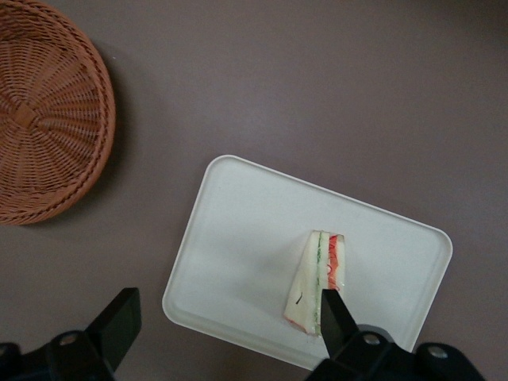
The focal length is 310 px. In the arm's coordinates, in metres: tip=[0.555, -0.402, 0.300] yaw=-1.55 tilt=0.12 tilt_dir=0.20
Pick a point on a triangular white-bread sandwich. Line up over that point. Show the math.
Triangular white-bread sandwich: pixel (321, 267)
Where the gripper would land: (251, 220)
Gap right in the picture: about 0.095 m
Gap up in the picture: about -0.059 m
Picture right, in the arm's axes = (cos(yaw), sin(yaw)) = (cos(-1.55), sin(-1.55)) = (0.021, -1.000)
Picture up, in the arm's axes = (-sin(yaw), cos(yaw)) = (1.000, 0.021)
Move = gap right * picture right + gap up * picture up = 0.095 * (0.021, -1.000) + (-0.059) * (1.000, 0.021) = (-0.057, -0.096) m
New position = tip + move = (0.555, -0.402) + (-0.057, -0.096) = (0.498, -0.498) m
Length of the move = sqrt((-0.057)^2 + (-0.096)^2) = 0.112 m
Lined up before moving (within 0.02 m)? 0.112 >= 0.02, so no
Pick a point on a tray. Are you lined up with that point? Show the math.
Tray: pixel (255, 216)
Where the gripper would land: (251, 220)
Gap right in the picture: about 0.005 m
Gap up in the picture: about 0.007 m
Picture right, in the arm's axes = (cos(yaw), sin(yaw)) = (cos(-1.55), sin(-1.55)) = (0.021, -1.000)
Picture up, in the arm's axes = (-sin(yaw), cos(yaw)) = (1.000, 0.021)
Move = gap right * picture right + gap up * picture up = 0.005 * (0.021, -1.000) + 0.007 * (1.000, 0.021) = (0.007, -0.005) m
New position = tip + move = (0.555, -0.402) + (0.007, -0.005) = (0.562, -0.407) m
Length of the move = sqrt(0.007^2 + (-0.005)^2) = 0.009 m
Lined up (within 0.02 m)? 0.009 < 0.02, so yes
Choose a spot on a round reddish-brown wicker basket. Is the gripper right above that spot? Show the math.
Round reddish-brown wicker basket: pixel (57, 102)
Where the gripper would land: (251, 220)
Gap right in the picture: about -0.269 m
Gap up in the picture: about 0.172 m
Picture right, in the arm's axes = (cos(yaw), sin(yaw)) = (cos(-1.55), sin(-1.55)) = (0.021, -1.000)
Picture up, in the arm's axes = (-sin(yaw), cos(yaw)) = (1.000, 0.021)
Move = gap right * picture right + gap up * picture up = -0.269 * (0.021, -1.000) + 0.172 * (1.000, 0.021) = (0.166, 0.273) m
New position = tip + move = (0.555, -0.402) + (0.166, 0.273) = (0.721, -0.129) m
Length of the move = sqrt(0.166^2 + 0.273^2) = 0.320 m
Lined up (within 0.02 m)? 0.320 >= 0.02, so no
